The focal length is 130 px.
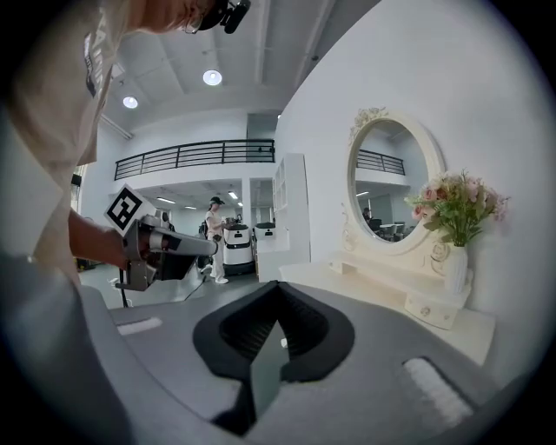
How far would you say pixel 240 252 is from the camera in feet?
7.976

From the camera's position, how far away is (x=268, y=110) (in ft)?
10.362

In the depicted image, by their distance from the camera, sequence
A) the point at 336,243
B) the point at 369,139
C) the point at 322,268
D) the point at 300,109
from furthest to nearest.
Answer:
the point at 300,109, the point at 336,243, the point at 322,268, the point at 369,139

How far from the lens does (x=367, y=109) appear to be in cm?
44.1

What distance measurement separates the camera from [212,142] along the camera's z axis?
2.969 meters

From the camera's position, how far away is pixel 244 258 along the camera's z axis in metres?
2.445

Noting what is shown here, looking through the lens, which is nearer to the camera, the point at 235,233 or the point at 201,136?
the point at 235,233

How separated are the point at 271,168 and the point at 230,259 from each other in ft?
7.527

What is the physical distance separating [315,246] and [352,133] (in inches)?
39.56

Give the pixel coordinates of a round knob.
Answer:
[424, 309]

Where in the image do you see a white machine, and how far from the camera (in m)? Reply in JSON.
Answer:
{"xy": [227, 243], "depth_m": 2.394}

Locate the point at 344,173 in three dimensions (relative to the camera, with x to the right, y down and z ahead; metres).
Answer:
(0.389, -0.259, 0.715)

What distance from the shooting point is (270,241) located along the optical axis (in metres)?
2.245

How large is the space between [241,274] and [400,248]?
2.569m

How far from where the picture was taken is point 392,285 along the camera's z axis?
0.397 metres

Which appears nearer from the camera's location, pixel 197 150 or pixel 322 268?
pixel 322 268

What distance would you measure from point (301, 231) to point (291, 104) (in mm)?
1880

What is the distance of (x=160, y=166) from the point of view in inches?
108.41

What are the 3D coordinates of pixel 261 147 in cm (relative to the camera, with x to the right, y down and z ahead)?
(-42.8, -182.7, 321.3)
